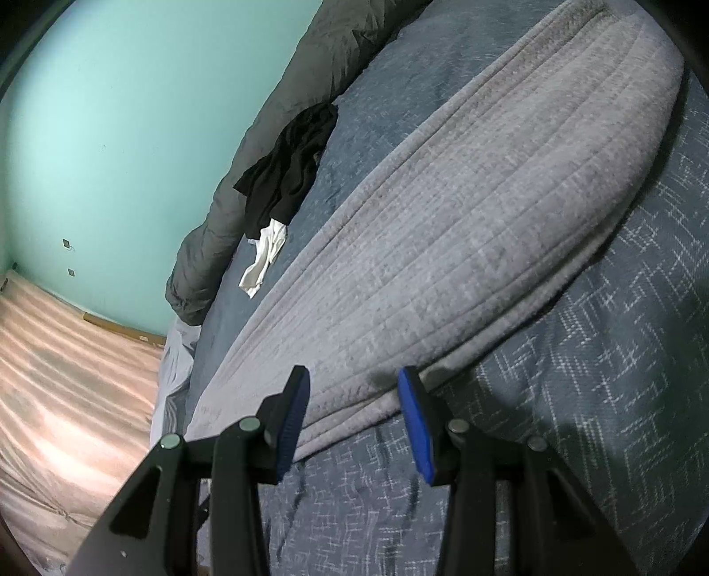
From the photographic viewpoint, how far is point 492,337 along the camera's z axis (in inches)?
4.45

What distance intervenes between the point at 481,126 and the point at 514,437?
18.1 centimetres

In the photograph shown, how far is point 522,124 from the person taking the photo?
107mm

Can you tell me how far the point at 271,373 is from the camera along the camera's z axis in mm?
272

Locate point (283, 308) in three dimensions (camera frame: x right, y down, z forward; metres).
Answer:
(-0.077, 0.004, 0.292)

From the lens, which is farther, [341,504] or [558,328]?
[341,504]

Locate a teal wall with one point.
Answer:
[111, 133]

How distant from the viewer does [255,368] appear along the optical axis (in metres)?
0.32

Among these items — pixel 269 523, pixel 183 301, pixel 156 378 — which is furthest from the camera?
pixel 156 378

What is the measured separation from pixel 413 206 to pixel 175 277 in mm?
1251

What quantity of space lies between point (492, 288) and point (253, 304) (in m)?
0.45

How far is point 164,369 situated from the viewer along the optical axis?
1306 mm

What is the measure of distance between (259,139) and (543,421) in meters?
0.91

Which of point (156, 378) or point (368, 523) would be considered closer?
point (368, 523)

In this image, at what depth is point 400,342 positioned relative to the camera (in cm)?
13.0

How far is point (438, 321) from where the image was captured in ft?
0.38

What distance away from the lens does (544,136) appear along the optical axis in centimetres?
9.3

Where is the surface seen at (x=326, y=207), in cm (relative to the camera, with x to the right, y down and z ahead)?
(-3.8, -13.2, 35.4)
